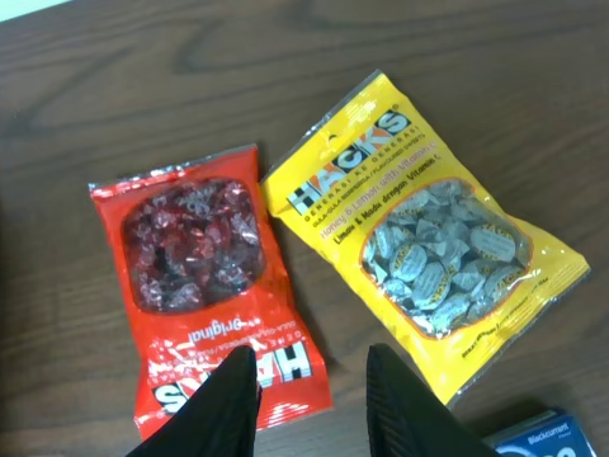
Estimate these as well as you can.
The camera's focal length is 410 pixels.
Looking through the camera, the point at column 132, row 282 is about twenty-four centimetres away.
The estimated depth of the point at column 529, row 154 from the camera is twenty-six centimetres.
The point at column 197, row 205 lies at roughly twenty-five centimetres from the camera.
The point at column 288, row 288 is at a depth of twenty-five centimetres.
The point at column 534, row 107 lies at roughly twenty-seven centimetres from the camera.
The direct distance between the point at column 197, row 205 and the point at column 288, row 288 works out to seven centimetres.
